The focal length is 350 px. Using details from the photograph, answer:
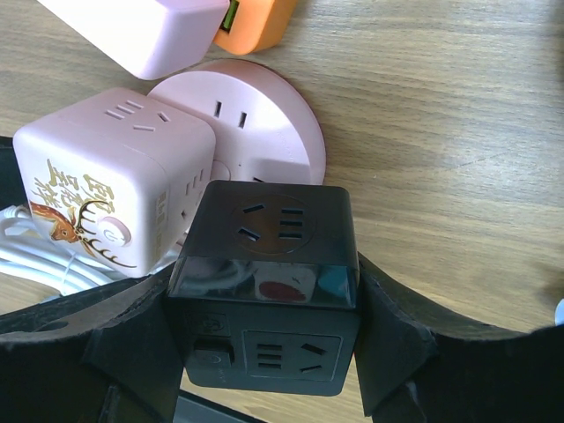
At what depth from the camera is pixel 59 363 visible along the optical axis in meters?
0.058

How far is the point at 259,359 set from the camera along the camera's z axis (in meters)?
0.118

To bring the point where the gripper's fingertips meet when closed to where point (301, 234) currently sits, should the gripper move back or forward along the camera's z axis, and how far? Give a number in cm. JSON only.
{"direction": "back", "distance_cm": 3.2}

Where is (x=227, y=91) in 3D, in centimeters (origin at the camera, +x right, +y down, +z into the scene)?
(-2.4, -5.4, 15.2)

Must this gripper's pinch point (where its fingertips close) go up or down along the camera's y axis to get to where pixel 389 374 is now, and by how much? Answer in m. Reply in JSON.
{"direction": "down", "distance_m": 0.020}

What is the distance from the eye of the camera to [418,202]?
0.183 m

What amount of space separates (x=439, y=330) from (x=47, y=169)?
0.444ft

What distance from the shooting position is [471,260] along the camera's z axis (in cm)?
19.0

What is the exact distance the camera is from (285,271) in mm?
106

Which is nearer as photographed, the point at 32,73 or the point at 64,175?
the point at 64,175

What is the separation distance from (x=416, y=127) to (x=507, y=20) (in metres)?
0.051

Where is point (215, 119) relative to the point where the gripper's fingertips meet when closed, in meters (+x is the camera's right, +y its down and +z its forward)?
(-0.026, -0.063, 0.011)

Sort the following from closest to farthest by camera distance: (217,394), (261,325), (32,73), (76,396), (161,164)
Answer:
(76,396) → (261,325) → (161,164) → (32,73) → (217,394)

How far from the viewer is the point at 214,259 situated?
0.360 feet

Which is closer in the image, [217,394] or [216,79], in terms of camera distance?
[216,79]

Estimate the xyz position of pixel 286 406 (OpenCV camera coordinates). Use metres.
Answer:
(0.003, 0.189, 0.340)

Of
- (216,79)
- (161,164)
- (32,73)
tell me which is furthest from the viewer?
(32,73)

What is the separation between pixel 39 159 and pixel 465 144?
0.176m

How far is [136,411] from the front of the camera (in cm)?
8.7

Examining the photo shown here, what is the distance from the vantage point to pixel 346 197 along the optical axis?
0.135m

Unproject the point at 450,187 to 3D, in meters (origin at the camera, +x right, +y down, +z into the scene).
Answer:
(0.083, -0.013, 0.173)

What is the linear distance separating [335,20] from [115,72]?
0.129 meters

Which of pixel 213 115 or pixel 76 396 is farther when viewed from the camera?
pixel 213 115

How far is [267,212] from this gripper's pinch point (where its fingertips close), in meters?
0.030

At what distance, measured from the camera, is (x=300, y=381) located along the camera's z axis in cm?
12.6

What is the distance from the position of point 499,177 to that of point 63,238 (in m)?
0.198

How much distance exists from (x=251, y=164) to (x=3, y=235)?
0.203 m
